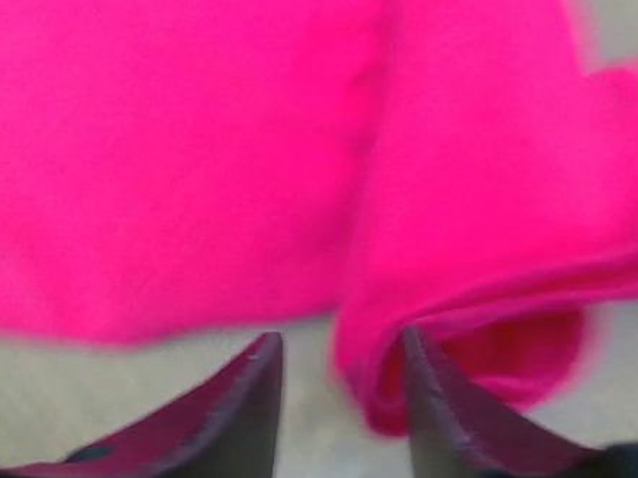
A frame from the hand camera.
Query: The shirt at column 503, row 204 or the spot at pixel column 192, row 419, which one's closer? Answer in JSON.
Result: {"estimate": "spot at pixel column 192, row 419"}
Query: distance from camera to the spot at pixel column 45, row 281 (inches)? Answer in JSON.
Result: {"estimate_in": 9.8}
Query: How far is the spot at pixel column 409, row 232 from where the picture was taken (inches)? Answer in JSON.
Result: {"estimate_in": 7.7}
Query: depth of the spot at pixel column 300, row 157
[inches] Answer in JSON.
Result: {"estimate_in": 9.5}
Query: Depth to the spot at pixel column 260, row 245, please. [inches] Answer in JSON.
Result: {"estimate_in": 9.4}
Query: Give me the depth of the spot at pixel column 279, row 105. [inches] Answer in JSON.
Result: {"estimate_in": 9.6}
